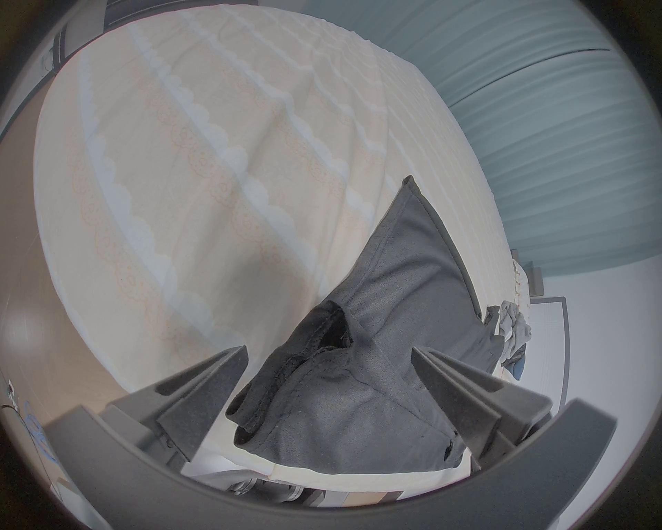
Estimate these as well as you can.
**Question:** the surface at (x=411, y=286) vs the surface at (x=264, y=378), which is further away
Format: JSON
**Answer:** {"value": "surface at (x=411, y=286)"}

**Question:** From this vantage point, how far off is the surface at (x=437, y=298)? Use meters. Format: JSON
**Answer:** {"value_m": 0.209}

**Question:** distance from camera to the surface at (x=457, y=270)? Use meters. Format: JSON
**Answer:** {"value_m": 0.254}

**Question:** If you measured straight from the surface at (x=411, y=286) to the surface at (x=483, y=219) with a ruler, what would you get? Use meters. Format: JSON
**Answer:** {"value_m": 0.556}

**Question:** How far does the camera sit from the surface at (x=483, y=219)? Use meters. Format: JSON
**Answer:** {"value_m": 0.476}

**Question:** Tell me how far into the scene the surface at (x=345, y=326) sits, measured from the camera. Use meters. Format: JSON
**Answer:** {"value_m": 0.122}

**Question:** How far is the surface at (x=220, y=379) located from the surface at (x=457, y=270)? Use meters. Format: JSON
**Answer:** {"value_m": 0.321}

